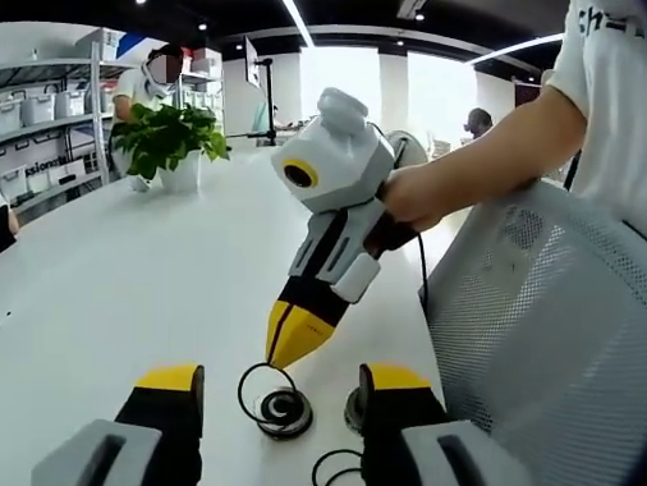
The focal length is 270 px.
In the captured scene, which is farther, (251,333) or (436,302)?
(436,302)

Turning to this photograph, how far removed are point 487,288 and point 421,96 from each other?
6.054m

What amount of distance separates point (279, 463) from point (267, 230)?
405mm

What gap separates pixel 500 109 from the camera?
4.809 m

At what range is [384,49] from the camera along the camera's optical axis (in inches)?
181.09

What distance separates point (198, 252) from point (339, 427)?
1.143 feet

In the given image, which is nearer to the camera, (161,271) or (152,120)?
(161,271)

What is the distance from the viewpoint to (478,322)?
24.4 cm

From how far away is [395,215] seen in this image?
0.211 m

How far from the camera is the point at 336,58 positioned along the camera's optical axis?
475.3 cm

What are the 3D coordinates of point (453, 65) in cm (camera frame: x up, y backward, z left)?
(391.5, -459.1, -305.9)

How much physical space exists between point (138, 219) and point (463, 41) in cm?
594.8

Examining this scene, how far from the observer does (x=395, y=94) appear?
501.1 cm

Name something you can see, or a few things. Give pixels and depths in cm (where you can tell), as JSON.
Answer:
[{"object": "wheel", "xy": [285, 413], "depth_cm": 16.4}, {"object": "mesh chair", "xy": [553, 317]}]

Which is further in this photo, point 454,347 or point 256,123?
point 256,123

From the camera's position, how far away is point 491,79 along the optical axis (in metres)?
4.576

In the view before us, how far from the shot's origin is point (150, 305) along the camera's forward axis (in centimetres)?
27.9

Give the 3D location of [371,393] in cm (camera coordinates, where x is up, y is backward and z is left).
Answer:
(-5.4, -8.6, -1.9)
